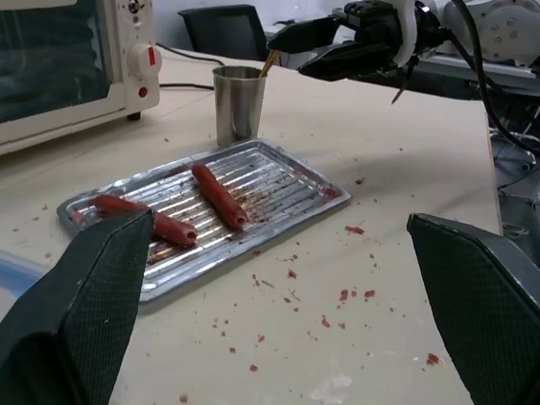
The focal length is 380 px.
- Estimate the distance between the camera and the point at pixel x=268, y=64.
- ~15.1in
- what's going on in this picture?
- a robot gripper is over a messy table where sausages lie on a metal tray next to a toaster oven, while another robot arm reaches toward a metal cup.
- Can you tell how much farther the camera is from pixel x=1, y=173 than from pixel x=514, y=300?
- ~11.0in
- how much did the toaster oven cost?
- can't tell from the photo
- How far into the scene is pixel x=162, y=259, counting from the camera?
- ~10.0in
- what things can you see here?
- a toaster oven, a metal tray with sausages, a metal cup, a robot arm, gripper fingers, a black chair and some crumbs on a table.
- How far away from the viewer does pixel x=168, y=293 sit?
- ~9.1in
